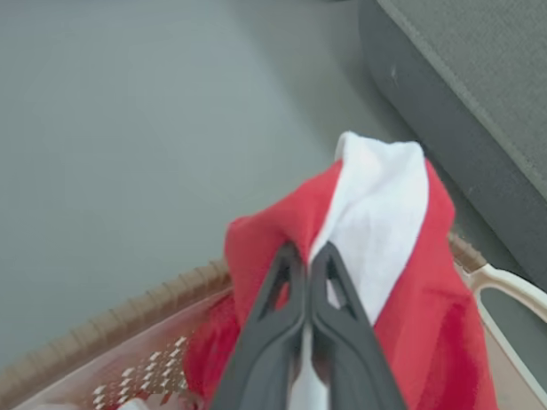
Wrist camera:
How far does the spot at pixel 16,166 lie from the point of view of this shot? approximately 24.6 centimetres
Can you measure the spot at pixel 517,74 to the spot at pixel 214,134? approximately 22.3 centimetres
how far apart the spot at pixel 27,70 and the spot at pixel 152,166 approximately 9.5 centimetres
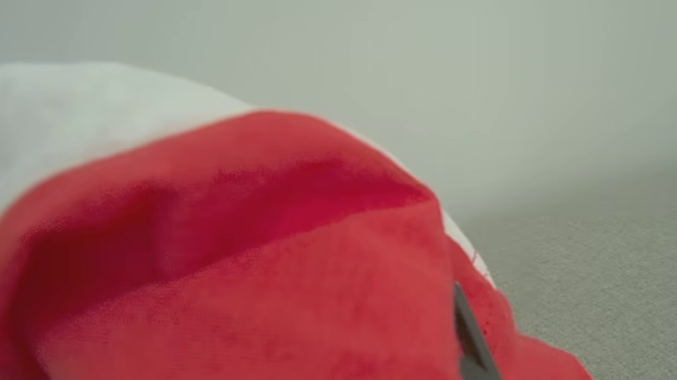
How far does the spot at pixel 271,11 lie from the point of view of this shot? approximately 40.6 centimetres
Can you measure the spot at pixel 271,11 to the spot at pixel 571,46? approximately 30.8 centimetres
how far apart the spot at pixel 598,23 and the spot at pixel 11,20 approximately 50.1 centimetres
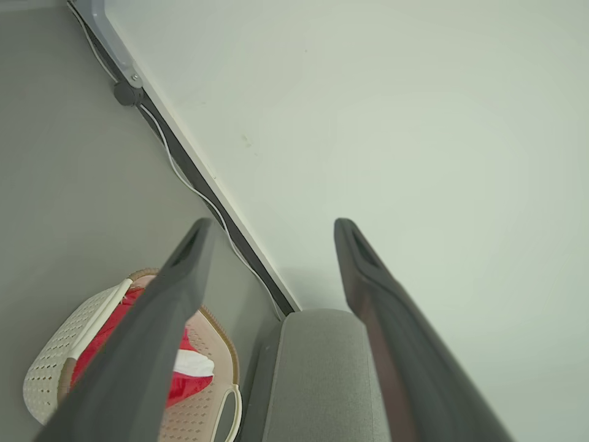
How far does the basket at 55,374 lie from the point of view of this shot? approximately 26.0 centimetres
Can you measure the basket at 55,374 to the spot at pixel 105,121? approximately 41.8 centimetres
how far apart the spot at pixel 57,51 and the spot at pixel 529,19 approximately 72.3 centimetres
